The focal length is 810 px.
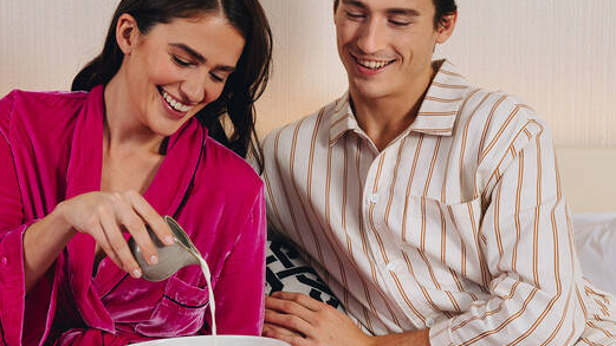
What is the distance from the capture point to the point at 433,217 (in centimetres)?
163

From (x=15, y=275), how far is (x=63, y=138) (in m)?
0.33

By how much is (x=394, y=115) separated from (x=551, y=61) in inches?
31.7

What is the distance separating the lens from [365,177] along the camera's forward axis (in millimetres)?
1696

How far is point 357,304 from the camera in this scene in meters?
1.75

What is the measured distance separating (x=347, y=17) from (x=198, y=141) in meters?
0.40

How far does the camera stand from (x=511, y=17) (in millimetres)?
2289

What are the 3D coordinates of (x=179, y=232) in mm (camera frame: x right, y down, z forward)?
(-196, 90, 1228)

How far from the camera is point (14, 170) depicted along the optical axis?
4.82ft

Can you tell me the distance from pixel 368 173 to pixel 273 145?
0.28m

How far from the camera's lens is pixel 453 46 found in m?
2.28

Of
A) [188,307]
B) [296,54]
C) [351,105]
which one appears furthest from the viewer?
[296,54]

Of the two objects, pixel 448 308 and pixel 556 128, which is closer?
pixel 448 308

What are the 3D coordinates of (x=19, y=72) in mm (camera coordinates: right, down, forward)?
(-780, -272, 2169)

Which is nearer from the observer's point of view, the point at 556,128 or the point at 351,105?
the point at 351,105

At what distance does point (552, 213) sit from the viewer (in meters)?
1.54

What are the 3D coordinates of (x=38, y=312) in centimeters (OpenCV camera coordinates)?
(-47, 25, 141)

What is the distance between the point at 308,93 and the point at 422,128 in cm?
66

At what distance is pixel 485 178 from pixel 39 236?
83 centimetres

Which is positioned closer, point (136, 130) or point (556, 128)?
point (136, 130)

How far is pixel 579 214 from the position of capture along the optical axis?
2.11 m

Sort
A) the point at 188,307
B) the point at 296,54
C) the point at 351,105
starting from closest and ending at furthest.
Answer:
1. the point at 188,307
2. the point at 351,105
3. the point at 296,54

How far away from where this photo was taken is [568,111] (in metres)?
2.34
